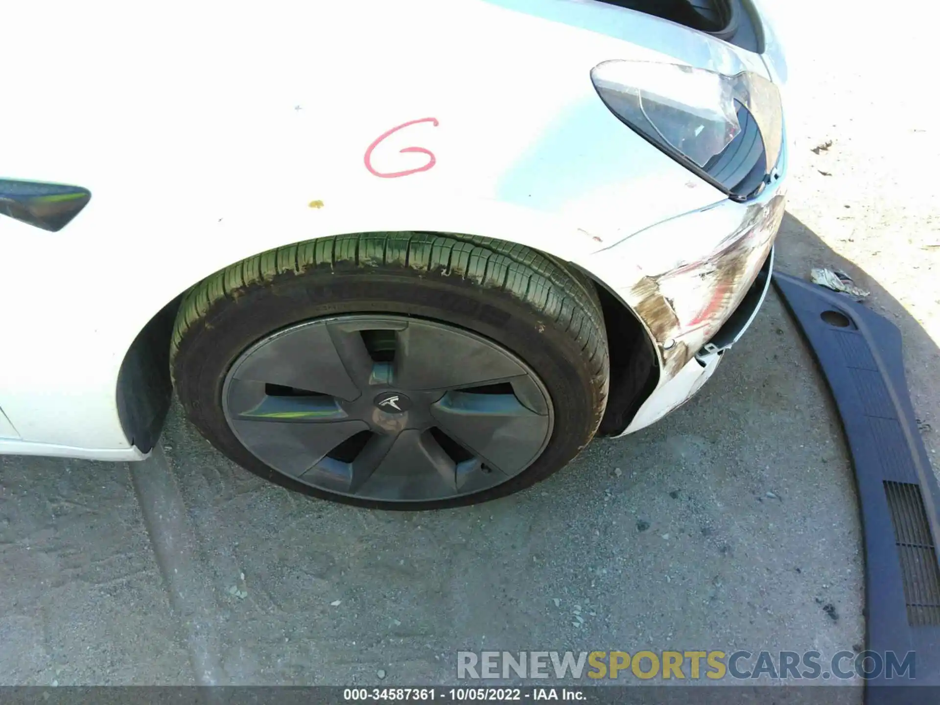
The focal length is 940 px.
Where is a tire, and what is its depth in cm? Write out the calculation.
Location: (411, 296)
Endpoints: (174, 334), (606, 345)
Size in the image = √((606 - 174)² + (345 - 334)²) = 432 px
True size ≈ 63.9 cm
Distance from the camera = focal length · true size / size in the image = 940 · 63.9 / 432 = 139.0 cm
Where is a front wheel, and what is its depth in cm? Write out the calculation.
Location: (393, 368)
Endpoints: (175, 361), (607, 372)
Size in the image = √((607 - 175)² + (372 - 361)²) = 432 px
True size ≈ 67.2 cm
Distance from the camera = focal length · true size / size in the image = 940 · 67.2 / 432 = 146.2 cm
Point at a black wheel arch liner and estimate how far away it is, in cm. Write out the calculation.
Location: (148, 381)
Endpoints: (136, 446), (179, 294)
Size in the image = √((179 - 136)² + (446 - 294)²) = 158 px
True size ≈ 26.6 cm
Distance from the camera = focal length · true size / size in the image = 940 · 26.6 / 158 = 158.3 cm
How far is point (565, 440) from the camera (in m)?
1.581
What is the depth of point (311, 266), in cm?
133.9
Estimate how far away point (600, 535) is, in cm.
181.2
